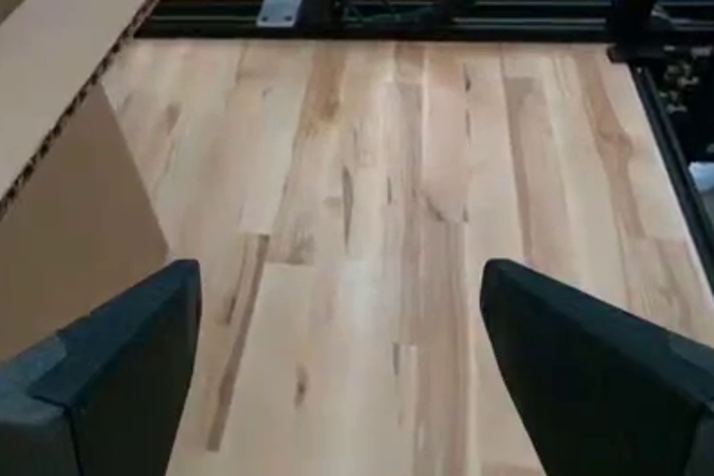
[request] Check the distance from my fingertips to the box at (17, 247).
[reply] I estimate 27 centimeters.
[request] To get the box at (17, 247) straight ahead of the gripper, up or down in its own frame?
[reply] Go down.
